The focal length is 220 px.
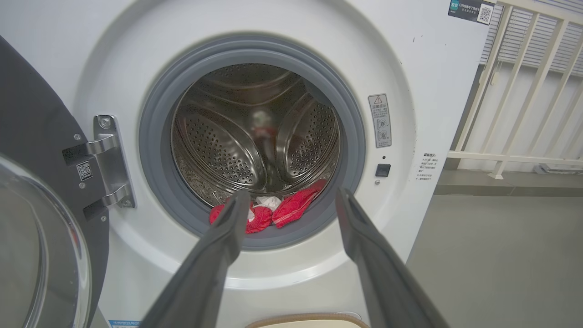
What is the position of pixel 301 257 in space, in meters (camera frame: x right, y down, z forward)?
(0.017, 0.158, 0.433)

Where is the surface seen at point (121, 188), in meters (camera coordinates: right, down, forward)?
(-0.252, 0.017, 0.319)

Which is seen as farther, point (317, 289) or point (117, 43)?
point (317, 289)

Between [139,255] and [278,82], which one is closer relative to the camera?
[139,255]

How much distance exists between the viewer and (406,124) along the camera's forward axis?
0.336 meters

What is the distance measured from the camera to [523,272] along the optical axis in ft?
2.712

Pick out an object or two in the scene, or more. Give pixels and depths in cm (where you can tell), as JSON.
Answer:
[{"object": "washing machine door", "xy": [36, 136]}, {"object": "small QR sticker", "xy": [85, 170], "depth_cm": 25.8}]

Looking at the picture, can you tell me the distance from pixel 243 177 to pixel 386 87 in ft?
1.785

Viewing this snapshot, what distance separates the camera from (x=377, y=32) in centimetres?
27.2

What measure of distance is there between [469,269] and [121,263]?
43.29 inches

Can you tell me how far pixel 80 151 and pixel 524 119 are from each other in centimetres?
213.2

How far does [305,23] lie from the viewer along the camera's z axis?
0.887 feet

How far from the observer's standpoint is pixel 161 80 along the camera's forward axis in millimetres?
279

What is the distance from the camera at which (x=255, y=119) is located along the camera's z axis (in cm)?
67.9

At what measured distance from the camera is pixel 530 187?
142.7 centimetres

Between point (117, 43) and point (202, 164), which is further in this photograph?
point (202, 164)

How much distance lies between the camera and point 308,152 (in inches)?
28.92

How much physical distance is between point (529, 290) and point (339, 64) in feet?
3.498
